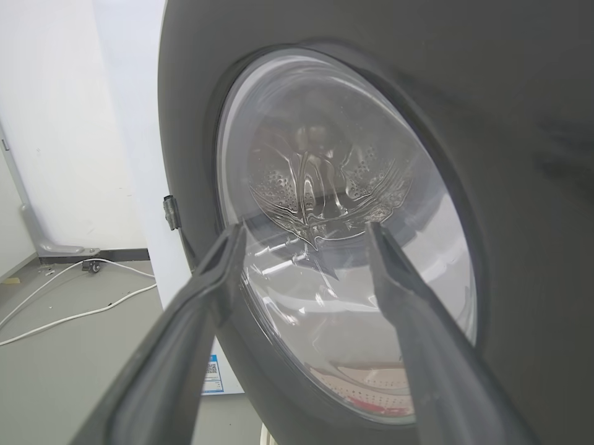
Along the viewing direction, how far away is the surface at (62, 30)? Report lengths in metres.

0.831 metres

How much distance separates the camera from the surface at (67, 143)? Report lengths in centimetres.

98.1 centimetres

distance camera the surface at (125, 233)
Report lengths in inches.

44.3 inches

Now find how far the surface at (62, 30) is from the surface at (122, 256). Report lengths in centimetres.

74.3 centimetres

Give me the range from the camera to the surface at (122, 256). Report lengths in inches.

45.9 inches

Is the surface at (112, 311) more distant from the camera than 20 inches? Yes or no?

Yes

